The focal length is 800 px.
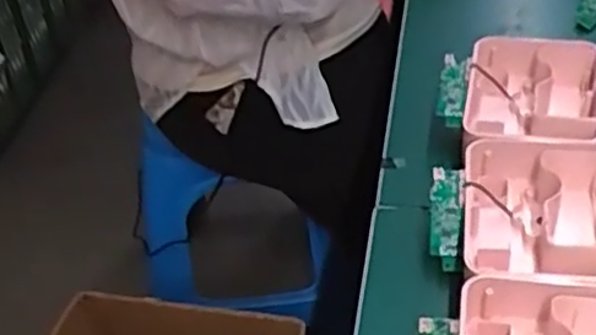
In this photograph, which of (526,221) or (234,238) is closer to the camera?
(526,221)

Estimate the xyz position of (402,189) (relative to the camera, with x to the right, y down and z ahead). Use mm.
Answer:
(78, 17, 598)

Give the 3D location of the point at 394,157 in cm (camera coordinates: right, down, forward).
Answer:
(7.6, -0.8, 63.1)

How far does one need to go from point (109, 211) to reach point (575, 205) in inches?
50.66

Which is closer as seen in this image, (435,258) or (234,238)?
(435,258)

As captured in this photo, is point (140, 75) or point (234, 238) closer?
point (140, 75)

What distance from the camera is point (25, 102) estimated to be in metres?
1.521

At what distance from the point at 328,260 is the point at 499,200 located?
0.667m

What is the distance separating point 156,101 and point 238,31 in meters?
0.183

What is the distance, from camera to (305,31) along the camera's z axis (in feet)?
3.012

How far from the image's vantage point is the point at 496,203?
55.4 cm

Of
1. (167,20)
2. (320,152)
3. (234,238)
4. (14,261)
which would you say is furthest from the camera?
(14,261)

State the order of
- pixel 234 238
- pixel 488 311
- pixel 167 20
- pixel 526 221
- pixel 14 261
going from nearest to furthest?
1. pixel 488 311
2. pixel 526 221
3. pixel 167 20
4. pixel 234 238
5. pixel 14 261

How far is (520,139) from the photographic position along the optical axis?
57.0 centimetres

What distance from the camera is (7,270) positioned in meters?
1.759

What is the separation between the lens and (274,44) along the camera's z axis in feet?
2.997

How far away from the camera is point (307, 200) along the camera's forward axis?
1.093 metres

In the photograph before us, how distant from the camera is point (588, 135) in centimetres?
56.5

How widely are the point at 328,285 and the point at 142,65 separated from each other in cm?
46.5

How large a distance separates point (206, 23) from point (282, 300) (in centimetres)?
56.6

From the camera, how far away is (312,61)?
95.9 centimetres

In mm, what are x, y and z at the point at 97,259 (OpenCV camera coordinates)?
(-437, 201, 1744)

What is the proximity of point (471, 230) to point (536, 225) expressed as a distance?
4.7 cm
